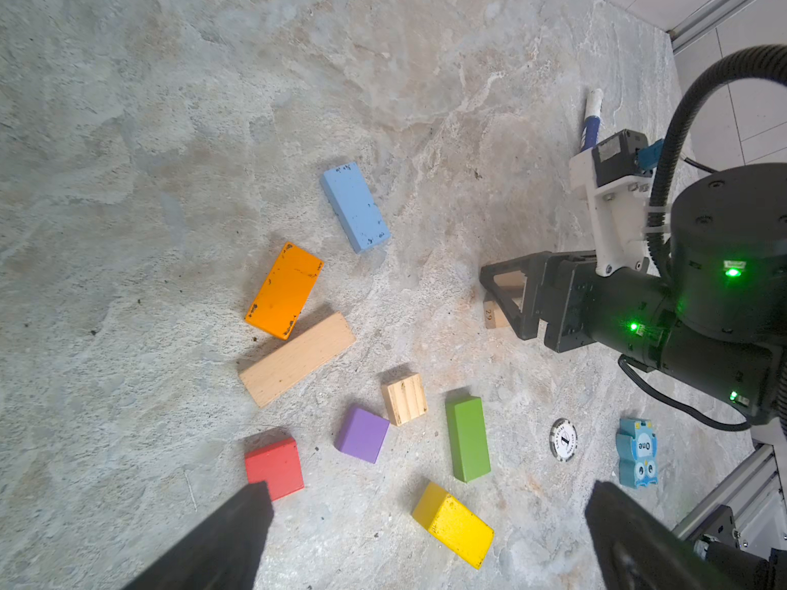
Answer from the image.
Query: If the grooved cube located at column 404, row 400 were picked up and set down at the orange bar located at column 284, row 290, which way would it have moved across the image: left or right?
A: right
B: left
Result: B
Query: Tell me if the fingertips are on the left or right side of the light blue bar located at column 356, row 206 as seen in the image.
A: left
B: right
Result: B
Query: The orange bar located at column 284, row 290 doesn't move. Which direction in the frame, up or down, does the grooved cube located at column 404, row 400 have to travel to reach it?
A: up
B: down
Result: A
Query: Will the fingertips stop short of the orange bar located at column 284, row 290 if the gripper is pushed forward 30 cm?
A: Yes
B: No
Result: B
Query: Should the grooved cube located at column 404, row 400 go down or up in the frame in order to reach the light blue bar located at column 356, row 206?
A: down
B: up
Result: B
